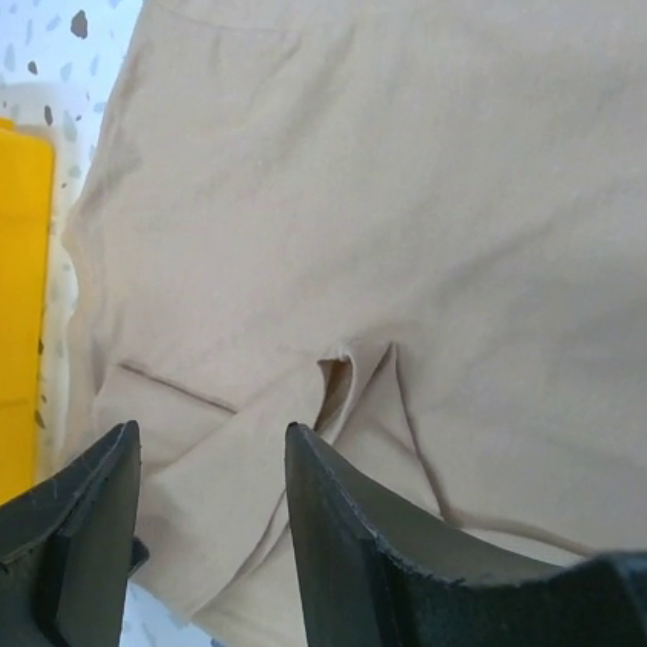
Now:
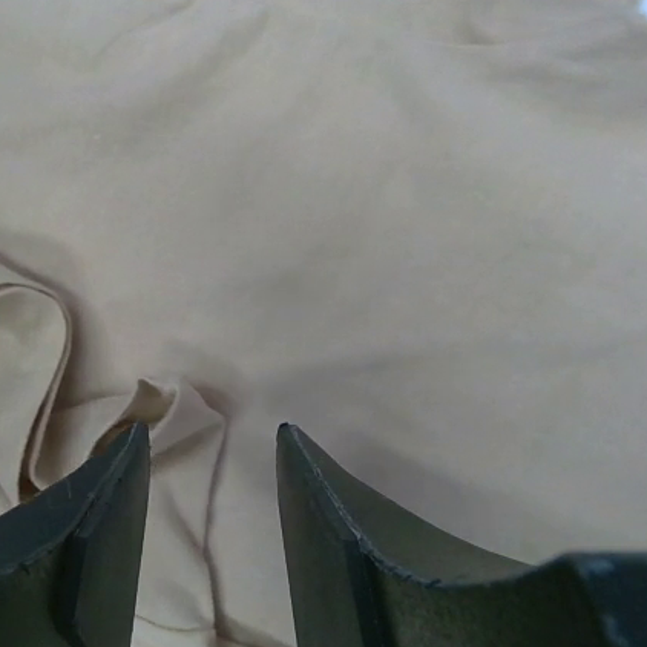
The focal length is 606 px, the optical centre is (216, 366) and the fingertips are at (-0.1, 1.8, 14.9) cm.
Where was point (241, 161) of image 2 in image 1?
[364, 134]
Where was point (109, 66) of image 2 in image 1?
[257, 111]
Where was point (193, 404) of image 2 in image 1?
[369, 343]
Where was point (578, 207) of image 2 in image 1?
[645, 41]
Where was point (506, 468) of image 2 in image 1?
out of view
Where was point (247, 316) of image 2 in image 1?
[399, 249]
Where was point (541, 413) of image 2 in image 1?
out of view
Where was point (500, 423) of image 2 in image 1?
[646, 251]
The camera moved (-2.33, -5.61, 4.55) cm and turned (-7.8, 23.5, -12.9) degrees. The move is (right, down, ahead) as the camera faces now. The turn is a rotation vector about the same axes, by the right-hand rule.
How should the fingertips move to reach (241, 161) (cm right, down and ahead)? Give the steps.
In image 1: (364, 134)
Lens distortion: small
Corrected for the turn = (364, 134) rotated by (7.8, -23.5, 12.9) degrees = (174, 56)
Parallax in y = 56 - 161 = -105 px
Pixels from centre = 56 - 366 = -310 px
Depth = (focal length * move down - pixels from centre * move ahead) / parallax = (606 * (-5.61) - (-310) * 4.55) / (-105) = (-3399.66 - (-1410.5)) / (-105) = -1989.16 / (-105) = 18.9 cm
Right of the camera = (x - centre x) * depth / focal length = (241 - 216) * 18.9 / 606 = 0.8 cm
Down from the camera = (y - centre y) * depth / focal length = (161 - 366) * 18.9 / 606 = -6.4 cm
Offset = (right, down, depth) - fingertips = (0.8, -6.4, 18.9) - (-0.1, 1.8, 14.9) = (0.9, -8.2, 4.0) cm
If I closed now, would that point be between the fingertips? no
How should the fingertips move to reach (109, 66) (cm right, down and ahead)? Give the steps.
In image 1: (257, 111)
Lens distortion: small
Corrected for the turn = (257, 111) rotated by (7.8, -23.5, 12.9) degrees = (70, -18)
Parallax in y = -18 - 66 = -84 px
Pixels from centre = -18 - 366 = -384 px
Depth = (focal length * move down - pixels from centre * move ahead) / parallax = (606 * (-5.61) - (-384) * 4.55) / (-84) = (-3399.66 - (-1747.2)) / (-84) = -1652.46 / (-84) = 19.7 cm
Right of the camera = (x - centre x) * depth / focal length = (109 - 216) * 19.7 / 606 = -3.5 cm
Down from the camera = (y - centre y) * depth / focal length = (66 - 366) * 19.7 / 606 = -9.8 cm
Offset = (right, down, depth) - fingertips = (-3.5, -9.8, 19.7) - (-0.1, 1.8, 14.9) = (-3.4, -11.6, 4.8) cm
If I closed now, would that point be between the fingertips? no
